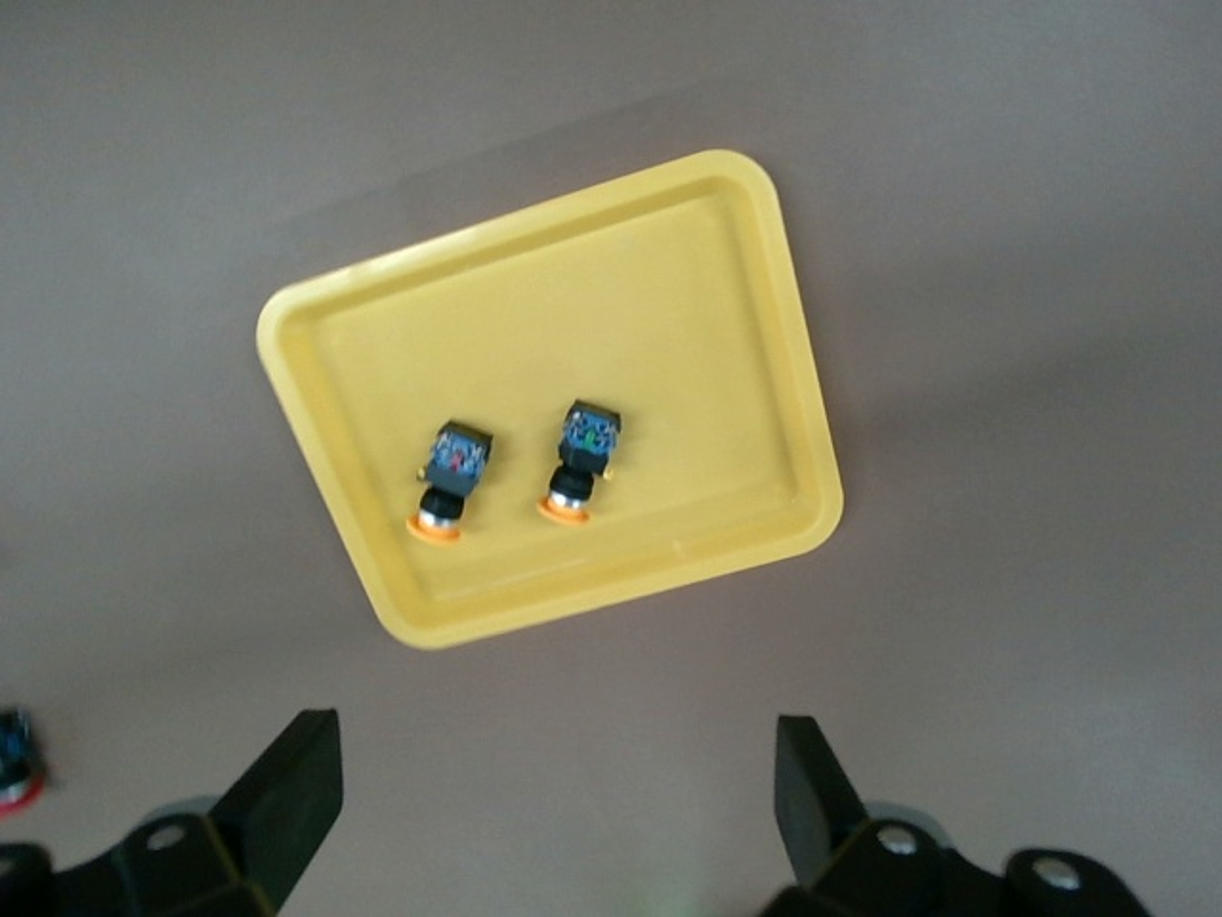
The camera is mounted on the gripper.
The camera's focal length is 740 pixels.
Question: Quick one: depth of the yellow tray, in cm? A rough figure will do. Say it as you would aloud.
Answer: Forty-eight centimetres.

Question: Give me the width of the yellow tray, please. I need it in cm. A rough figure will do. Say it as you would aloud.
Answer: Thirty-three centimetres.

